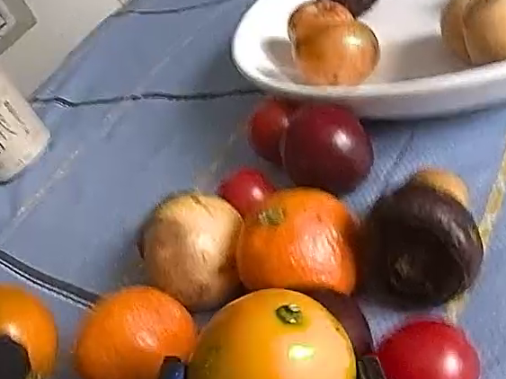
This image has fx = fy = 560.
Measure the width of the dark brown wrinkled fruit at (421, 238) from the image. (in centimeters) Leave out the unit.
3.9
